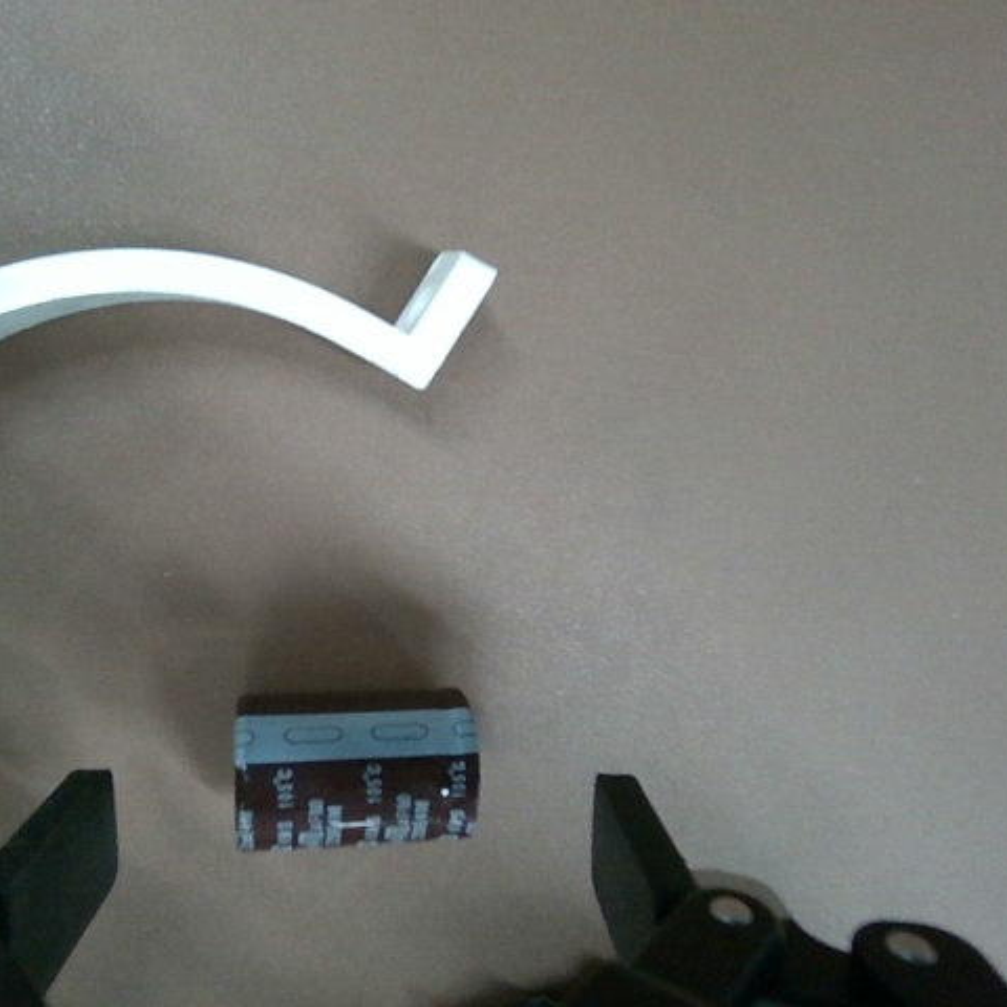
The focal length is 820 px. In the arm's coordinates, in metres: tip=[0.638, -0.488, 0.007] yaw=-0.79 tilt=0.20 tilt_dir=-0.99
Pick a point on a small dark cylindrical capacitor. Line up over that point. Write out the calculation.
Small dark cylindrical capacitor: pixel (353, 770)
Spot straight below the gripper: (354, 819)
Offset right in the image ≈ -0.002 m
Offset up in the image ≈ 0.019 m
Image right, in the arm's axes = (cos(yaw), sin(yaw)) = (cos(-0.79), sin(-0.79)) = (0.704, -0.710)
Image up, in the arm's axes = (-sin(yaw), cos(yaw)) = (0.710, 0.704)
Move = offset right * image right + offset up * image up = -0.002 * (0.704, -0.710) + 0.019 * (0.710, 0.704) = (0.012, 0.015) m
Target = tip + move = (0.638, -0.488) + (0.012, 0.015) = (0.650, -0.473) m
Length of the move = sqrt(0.012^2 + 0.015^2) = 0.019 m
Already lined up (within 0.02 m)? 0.019 < 0.02, so yes
